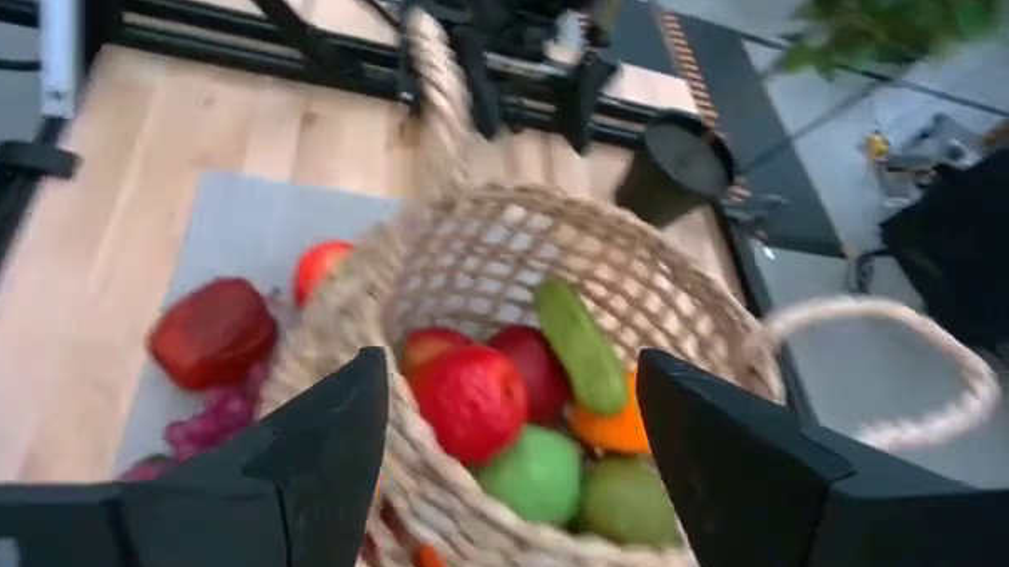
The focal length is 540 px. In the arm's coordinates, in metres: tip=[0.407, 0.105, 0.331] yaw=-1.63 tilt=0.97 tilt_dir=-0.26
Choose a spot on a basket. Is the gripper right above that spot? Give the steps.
Basket: at (445, 266)
Where the gripper would land: (351, 557)
Offset right in the picture ~ 0.043 m
Offset up in the picture ~ 0.201 m
Picture right, in the arm's axes = (cos(yaw), sin(yaw)) = (cos(-1.63), sin(-1.63)) = (-0.059, -0.998)
Picture up, in the arm's axes = (-sin(yaw), cos(yaw)) = (0.998, -0.059)
Move = offset right * picture right + offset up * picture up = 0.043 * (-0.059, -0.998) + 0.201 * (0.998, -0.059) = (0.198, -0.055) m
Target = tip + move = (0.407, 0.105) + (0.198, -0.055) = (0.605, 0.050) m
Length of the move = sqrt(0.198**2 + (-0.055)**2) = 0.205 m
Lined up (within 0.02 m)? 0.205 >= 0.02, so no
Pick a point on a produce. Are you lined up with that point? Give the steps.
Produce: at (586, 355)
Where the gripper would land: (351, 557)
Offset right in the picture ~ 0.143 m
Offset up in the picture ~ 0.124 m
Picture right, in the arm's axes = (cos(yaw), sin(yaw)) = (cos(-1.63), sin(-1.63)) = (-0.059, -0.998)
Picture up, in the arm's axes = (-sin(yaw), cos(yaw)) = (0.998, -0.059)
Move = offset right * picture right + offset up * picture up = 0.143 * (-0.059, -0.998) + 0.124 * (0.998, -0.059) = (0.115, -0.150) m
Target = tip + move = (0.407, 0.105) + (0.115, -0.150) = (0.522, -0.045) m
Length of the move = sqrt(0.115**2 + (-0.150)**2) = 0.189 m
Lined up (within 0.02 m)? 0.189 >= 0.02, so no
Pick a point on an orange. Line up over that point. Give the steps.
Orange: at (613, 432)
Where the gripper would land: (351, 557)
Offset right in the picture ~ 0.173 m
Offset up in the picture ~ 0.078 m
Picture right, in the arm's axes = (cos(yaw), sin(yaw)) = (cos(-1.63), sin(-1.63)) = (-0.059, -0.998)
Picture up, in the arm's axes = (-sin(yaw), cos(yaw)) = (0.998, -0.059)
Move = offset right * picture right + offset up * picture up = 0.173 * (-0.059, -0.998) + 0.078 * (0.998, -0.059) = (0.068, -0.177) m
Target = tip + move = (0.407, 0.105) + (0.068, -0.177) = (0.475, -0.072) m
Length of the move = sqrt(0.068**2 + (-0.177)**2) = 0.190 m
Lined up already (within 0.02 m)? 0.190 >= 0.02, so no
